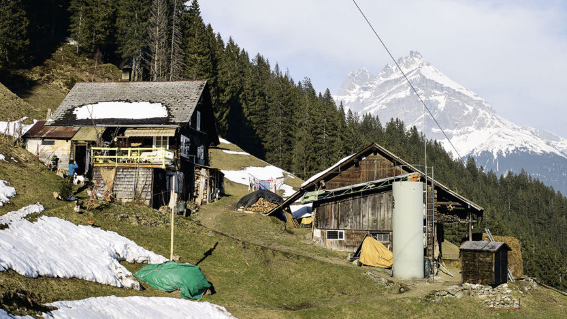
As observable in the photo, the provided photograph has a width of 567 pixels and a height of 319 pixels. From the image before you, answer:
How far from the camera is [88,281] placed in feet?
61.3

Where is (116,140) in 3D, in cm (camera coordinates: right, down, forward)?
(-1525, -177, 4061)

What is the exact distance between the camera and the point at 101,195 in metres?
33.2

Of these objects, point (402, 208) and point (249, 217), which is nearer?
point (402, 208)

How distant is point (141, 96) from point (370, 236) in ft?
83.4

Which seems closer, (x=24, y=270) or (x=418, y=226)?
(x=24, y=270)

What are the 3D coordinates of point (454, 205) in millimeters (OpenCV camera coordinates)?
(14443, 3888, 38136)

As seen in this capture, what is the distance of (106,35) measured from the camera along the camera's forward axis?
78.1 meters

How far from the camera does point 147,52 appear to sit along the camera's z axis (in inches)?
3028

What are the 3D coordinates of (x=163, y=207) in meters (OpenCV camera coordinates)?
(-9.35, 3.74, 34.71)

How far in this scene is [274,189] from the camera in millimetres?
56069

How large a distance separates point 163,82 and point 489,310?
35385 mm

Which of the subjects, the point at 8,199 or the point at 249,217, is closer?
the point at 8,199

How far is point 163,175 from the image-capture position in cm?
3639

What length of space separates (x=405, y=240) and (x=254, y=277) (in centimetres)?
1138

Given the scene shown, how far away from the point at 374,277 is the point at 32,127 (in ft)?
105

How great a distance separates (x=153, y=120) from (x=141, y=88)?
6366 millimetres

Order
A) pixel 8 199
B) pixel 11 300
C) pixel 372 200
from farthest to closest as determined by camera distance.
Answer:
1. pixel 372 200
2. pixel 8 199
3. pixel 11 300

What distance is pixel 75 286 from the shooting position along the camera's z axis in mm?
17363

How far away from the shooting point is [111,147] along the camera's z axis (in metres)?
39.3

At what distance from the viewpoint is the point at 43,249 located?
1907 cm

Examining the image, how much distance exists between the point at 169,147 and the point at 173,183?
6547mm

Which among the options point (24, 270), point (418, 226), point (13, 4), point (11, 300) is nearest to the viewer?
point (11, 300)
